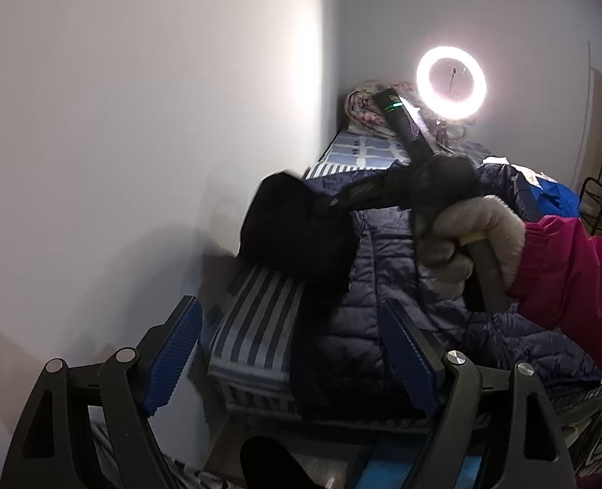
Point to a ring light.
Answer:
[451, 83]

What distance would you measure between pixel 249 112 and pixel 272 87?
12.1 cm

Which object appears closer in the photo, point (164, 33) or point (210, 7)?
point (164, 33)

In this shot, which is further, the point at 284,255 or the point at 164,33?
the point at 284,255

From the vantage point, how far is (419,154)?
0.212 m

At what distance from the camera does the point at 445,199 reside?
0.608ft

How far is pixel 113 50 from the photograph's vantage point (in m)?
0.137

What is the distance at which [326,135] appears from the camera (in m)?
1.139

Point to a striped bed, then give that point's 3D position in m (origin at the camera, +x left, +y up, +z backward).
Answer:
(259,325), at (0.052, -0.103, -0.336)

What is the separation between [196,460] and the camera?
346 millimetres

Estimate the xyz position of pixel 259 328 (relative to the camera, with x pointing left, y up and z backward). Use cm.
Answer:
(5.2, -10.6, -33.2)

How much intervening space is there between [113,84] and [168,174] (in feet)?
0.380

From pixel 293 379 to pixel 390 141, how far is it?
1330 mm

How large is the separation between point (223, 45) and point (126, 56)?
170mm

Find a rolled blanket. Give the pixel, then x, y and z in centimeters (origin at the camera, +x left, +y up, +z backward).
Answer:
[363, 105], at (-33.8, 72.6, -128.5)

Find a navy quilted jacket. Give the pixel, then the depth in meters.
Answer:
(392, 268), 0.417 meters

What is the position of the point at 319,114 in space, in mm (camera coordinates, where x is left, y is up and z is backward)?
(-71, 475, -927)

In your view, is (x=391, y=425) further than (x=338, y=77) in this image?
No

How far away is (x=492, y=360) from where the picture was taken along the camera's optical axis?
0.846 feet

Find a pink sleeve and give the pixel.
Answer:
[572, 281]

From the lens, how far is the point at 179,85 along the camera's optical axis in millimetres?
231

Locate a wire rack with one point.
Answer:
(594, 198)

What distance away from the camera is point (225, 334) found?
325 millimetres
